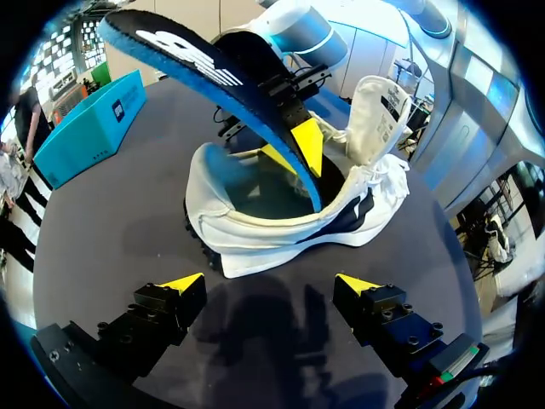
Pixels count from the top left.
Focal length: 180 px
the depth at the sneaker at (281, 230)? [cm] -> 12.8 cm.
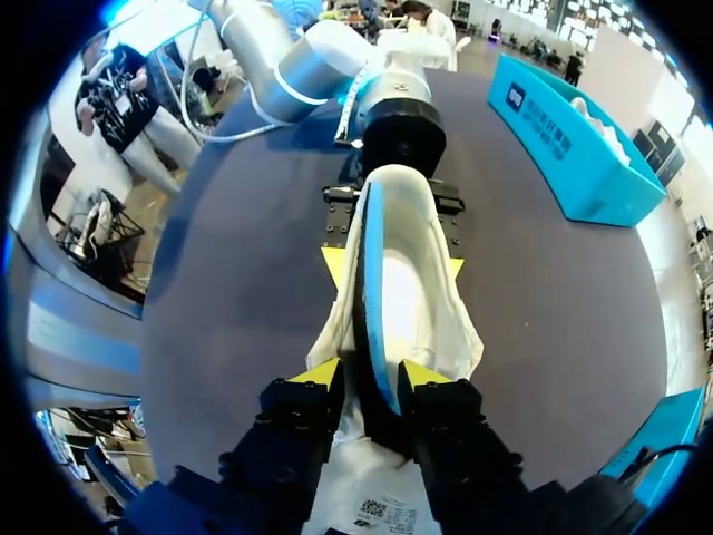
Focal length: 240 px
the depth at the insole at (373, 280)? [cm] -> 11.2 cm.
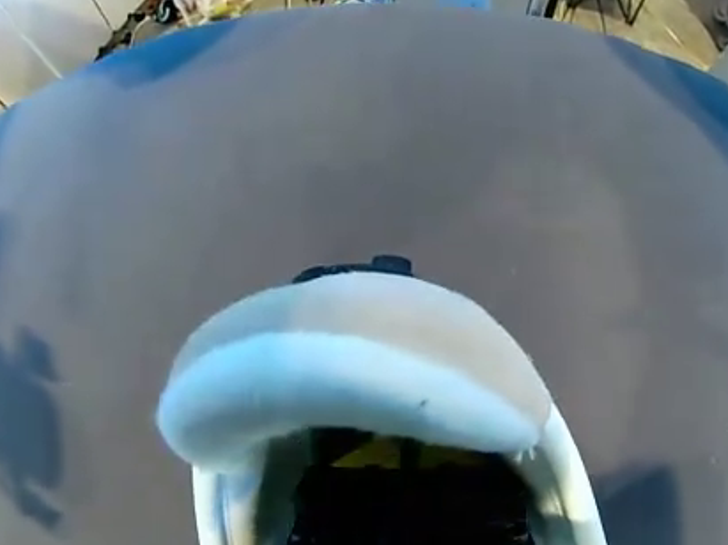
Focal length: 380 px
the depth at the point at (436, 255)? [cm] -> 15.9 cm.
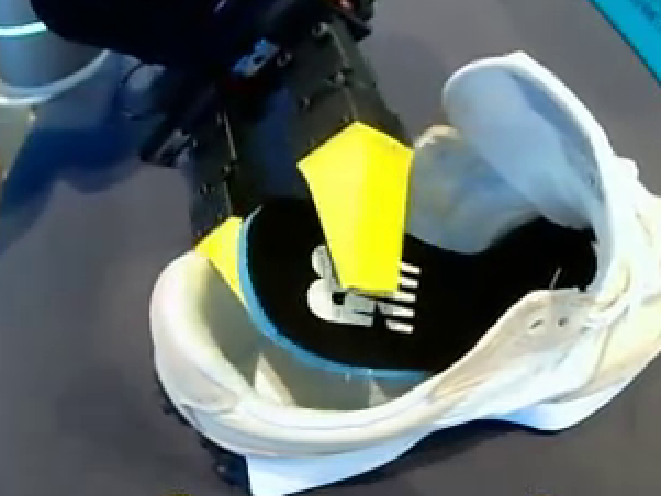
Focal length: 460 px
the depth at the shoe at (596, 303)? [cm] -> 12.9 cm.
